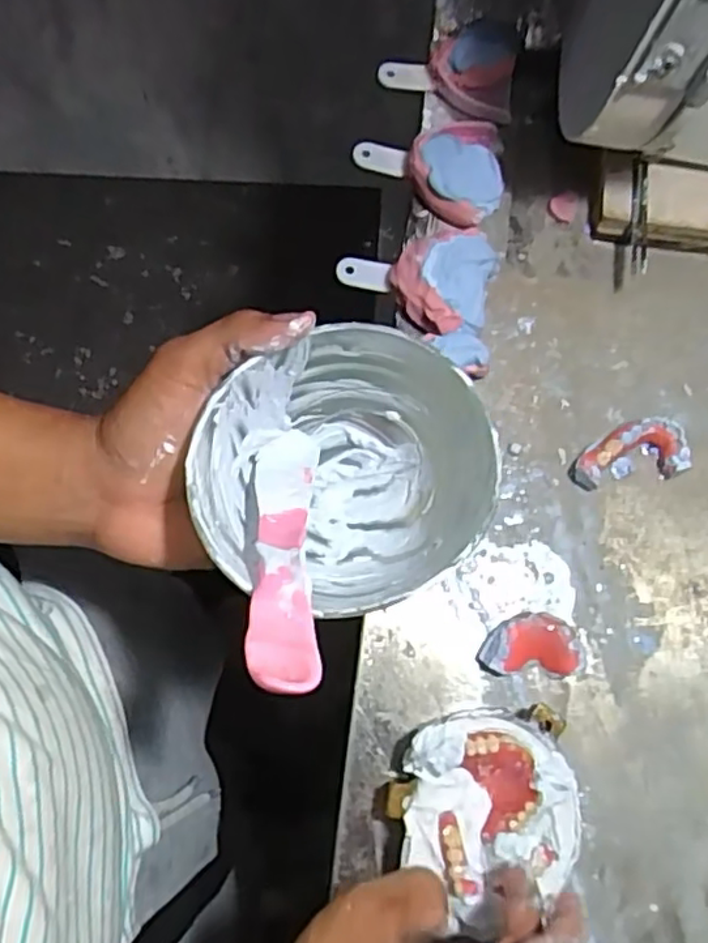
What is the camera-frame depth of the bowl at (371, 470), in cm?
36.2
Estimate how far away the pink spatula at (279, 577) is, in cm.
32.5
